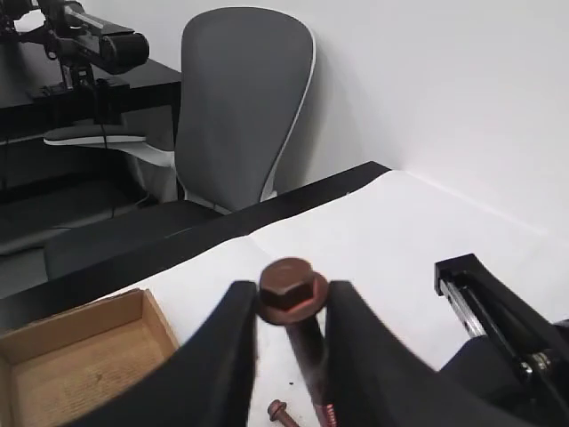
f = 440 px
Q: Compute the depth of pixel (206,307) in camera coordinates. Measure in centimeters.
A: 53.5
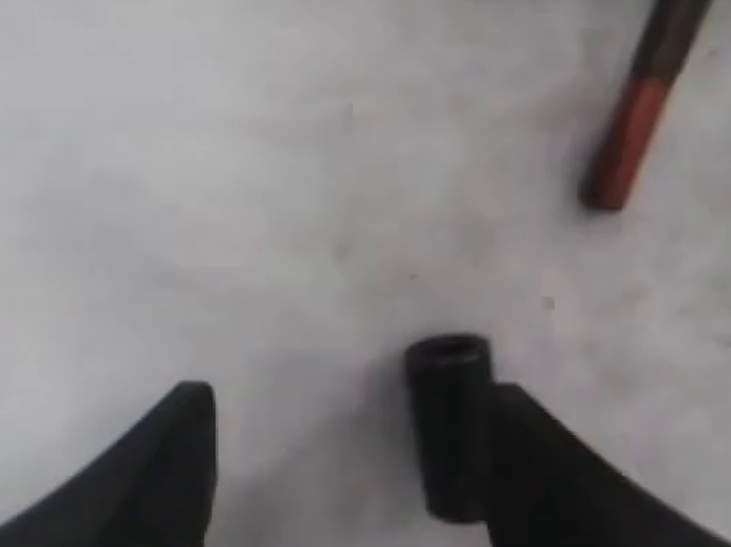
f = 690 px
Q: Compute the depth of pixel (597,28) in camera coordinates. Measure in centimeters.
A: 14.5
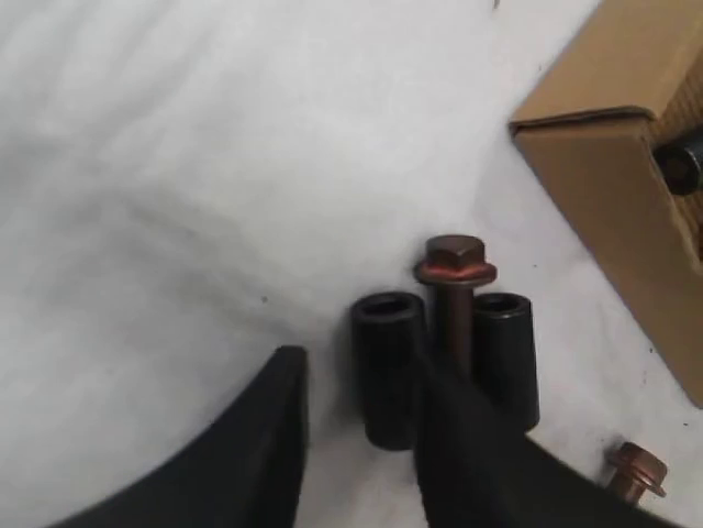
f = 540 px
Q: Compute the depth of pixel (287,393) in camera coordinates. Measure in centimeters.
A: 9.3
